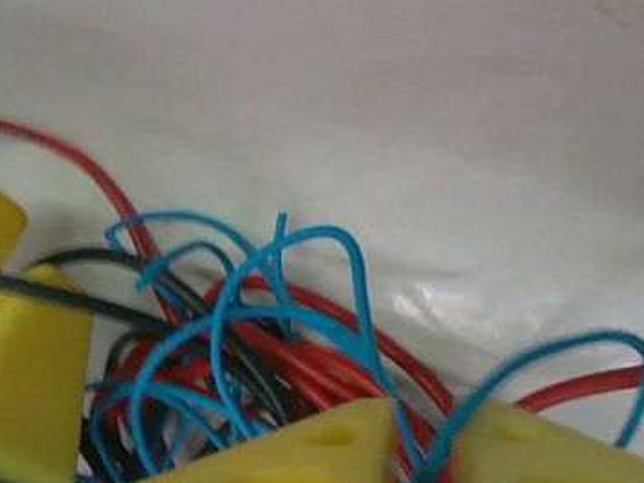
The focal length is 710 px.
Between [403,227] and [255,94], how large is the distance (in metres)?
0.042

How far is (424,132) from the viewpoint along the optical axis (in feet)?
0.432

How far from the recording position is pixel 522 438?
79 mm

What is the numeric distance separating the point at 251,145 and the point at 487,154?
54 millimetres

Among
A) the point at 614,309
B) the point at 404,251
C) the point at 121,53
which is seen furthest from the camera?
the point at 121,53

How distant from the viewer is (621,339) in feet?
0.402

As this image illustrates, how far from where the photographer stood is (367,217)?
0.476 ft

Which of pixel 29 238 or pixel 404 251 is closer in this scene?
pixel 404 251

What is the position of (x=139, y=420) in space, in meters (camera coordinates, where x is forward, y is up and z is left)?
(0.168, -0.040, 0.040)

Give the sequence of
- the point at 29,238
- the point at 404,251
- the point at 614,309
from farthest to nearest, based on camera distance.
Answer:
the point at 29,238
the point at 404,251
the point at 614,309

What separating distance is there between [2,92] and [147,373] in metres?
0.089

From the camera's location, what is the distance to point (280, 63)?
14.4 cm

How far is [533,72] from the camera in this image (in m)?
0.116

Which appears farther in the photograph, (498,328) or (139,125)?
(139,125)

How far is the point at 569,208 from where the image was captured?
0.396ft

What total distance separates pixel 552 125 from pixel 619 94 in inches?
0.50

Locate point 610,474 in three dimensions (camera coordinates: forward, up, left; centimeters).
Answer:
(6.9, -2.3, -2.9)

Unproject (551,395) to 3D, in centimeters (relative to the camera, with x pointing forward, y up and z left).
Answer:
(13.2, -2.9, -4.3)

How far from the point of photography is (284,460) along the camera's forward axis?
76mm

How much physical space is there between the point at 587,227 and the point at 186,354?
93 mm

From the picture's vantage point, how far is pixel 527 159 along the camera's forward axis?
4.80 inches

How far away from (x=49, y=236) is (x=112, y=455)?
62mm
